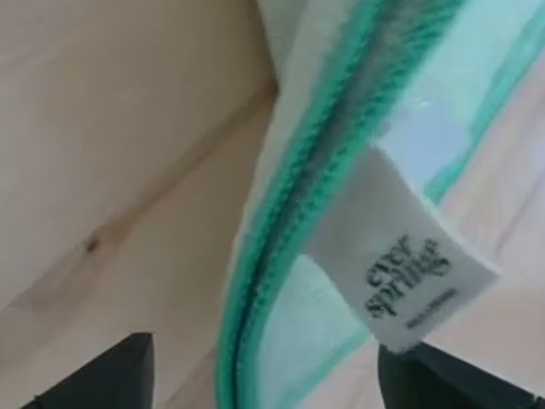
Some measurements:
Operator: I'm wondering whether the white label is less wide than 1cm. True or false?
Robot: False
